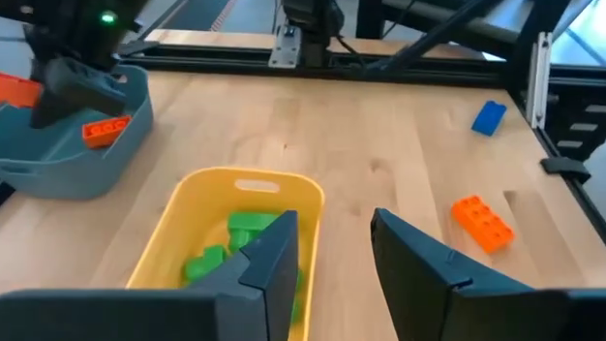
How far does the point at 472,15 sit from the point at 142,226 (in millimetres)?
570

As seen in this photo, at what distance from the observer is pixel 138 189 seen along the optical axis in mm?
407

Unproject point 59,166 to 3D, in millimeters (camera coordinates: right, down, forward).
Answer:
(-259, -5, 333)

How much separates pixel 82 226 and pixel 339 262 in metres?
0.302

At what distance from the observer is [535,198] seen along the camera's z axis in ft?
1.324

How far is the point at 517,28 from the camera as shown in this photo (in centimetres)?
59.4

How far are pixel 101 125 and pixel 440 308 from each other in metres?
0.516

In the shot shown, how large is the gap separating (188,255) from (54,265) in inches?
5.88

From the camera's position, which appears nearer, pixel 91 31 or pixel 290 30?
pixel 91 31

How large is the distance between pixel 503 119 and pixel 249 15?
109.93 inches

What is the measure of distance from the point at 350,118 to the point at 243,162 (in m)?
0.191

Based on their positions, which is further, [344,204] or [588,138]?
[588,138]

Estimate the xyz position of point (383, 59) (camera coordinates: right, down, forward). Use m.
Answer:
(0.154, -0.210, 0.595)

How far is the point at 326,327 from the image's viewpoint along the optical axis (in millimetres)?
295

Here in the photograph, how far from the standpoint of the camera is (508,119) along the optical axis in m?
0.518

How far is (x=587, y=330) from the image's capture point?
0.035m

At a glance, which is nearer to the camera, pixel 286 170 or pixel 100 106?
pixel 100 106

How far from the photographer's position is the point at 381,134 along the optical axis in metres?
0.487

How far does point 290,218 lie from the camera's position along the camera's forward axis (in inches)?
3.92

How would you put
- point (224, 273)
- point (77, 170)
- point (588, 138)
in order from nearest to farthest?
point (224, 273)
point (77, 170)
point (588, 138)

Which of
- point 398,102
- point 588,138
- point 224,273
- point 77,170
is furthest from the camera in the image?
point 588,138

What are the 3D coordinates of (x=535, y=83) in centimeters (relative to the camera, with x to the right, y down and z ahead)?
(38.3, -14.3, 50.8)

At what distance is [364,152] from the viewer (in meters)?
0.459
